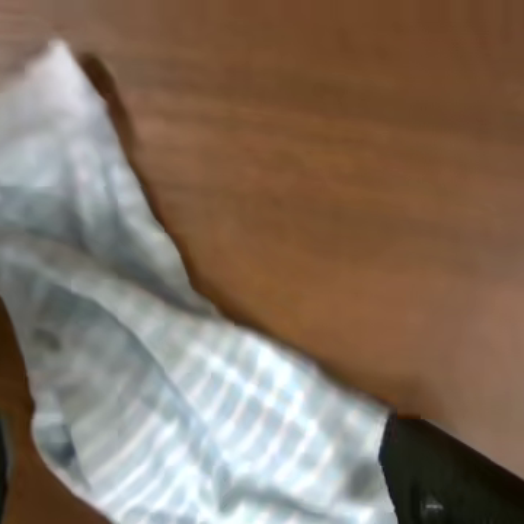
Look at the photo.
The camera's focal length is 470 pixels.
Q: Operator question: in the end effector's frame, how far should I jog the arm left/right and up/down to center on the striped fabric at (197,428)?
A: Left by 0.4 cm; down by 7.6 cm.
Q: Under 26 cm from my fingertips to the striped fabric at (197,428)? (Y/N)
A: Y.
